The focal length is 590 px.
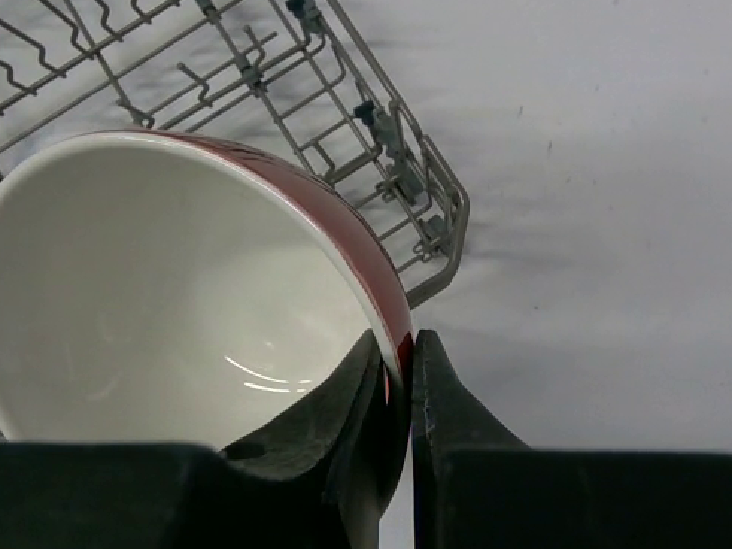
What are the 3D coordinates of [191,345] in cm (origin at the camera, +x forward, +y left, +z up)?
(18.8, 5.4, -2.2)

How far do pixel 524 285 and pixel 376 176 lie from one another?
0.135 m

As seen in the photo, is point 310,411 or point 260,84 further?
point 260,84

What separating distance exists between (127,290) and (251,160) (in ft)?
0.236

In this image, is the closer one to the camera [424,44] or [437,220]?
[437,220]

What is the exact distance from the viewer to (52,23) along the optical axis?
48.7cm

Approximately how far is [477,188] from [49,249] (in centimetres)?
33.1

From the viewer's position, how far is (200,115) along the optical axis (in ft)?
1.544

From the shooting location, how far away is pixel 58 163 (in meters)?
0.134

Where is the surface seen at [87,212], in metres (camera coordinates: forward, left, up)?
(0.154, 0.070, 0.016)

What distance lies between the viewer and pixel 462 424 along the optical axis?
0.084 metres

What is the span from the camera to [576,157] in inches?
16.90

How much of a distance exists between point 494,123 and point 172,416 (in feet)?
1.119

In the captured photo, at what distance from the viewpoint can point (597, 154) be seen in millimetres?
428

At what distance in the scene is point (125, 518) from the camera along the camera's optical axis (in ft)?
0.107

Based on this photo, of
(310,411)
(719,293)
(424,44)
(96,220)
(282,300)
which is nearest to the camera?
(310,411)

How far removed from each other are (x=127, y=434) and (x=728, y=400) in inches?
15.55

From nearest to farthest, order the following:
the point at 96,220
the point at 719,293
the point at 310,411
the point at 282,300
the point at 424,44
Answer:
the point at 310,411 < the point at 96,220 < the point at 282,300 < the point at 719,293 < the point at 424,44

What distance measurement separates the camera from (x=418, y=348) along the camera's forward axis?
0.125m

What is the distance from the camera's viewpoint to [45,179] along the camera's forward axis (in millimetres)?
138

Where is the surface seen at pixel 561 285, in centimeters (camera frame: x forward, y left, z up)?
(41.9, -14.3, -0.8)

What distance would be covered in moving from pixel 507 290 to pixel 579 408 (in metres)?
0.098

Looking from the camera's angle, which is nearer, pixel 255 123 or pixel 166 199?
pixel 166 199
